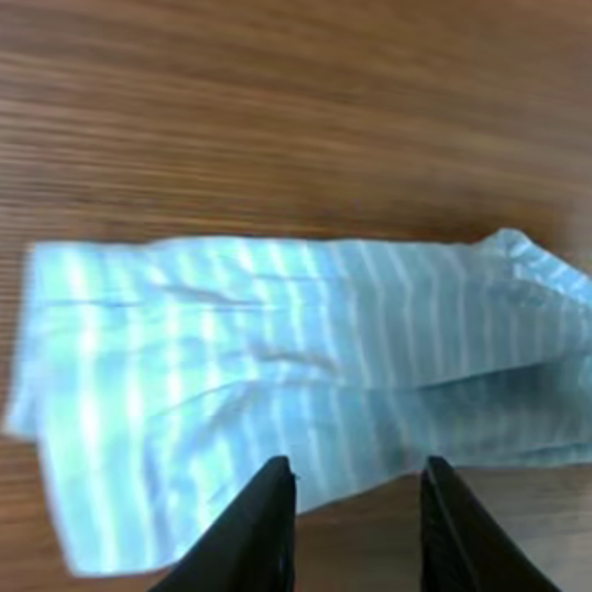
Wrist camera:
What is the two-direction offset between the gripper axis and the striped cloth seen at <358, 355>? Left: 0.1 centimeters, down: 3.6 centimeters
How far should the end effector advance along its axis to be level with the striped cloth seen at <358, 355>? About 9.6 centimeters
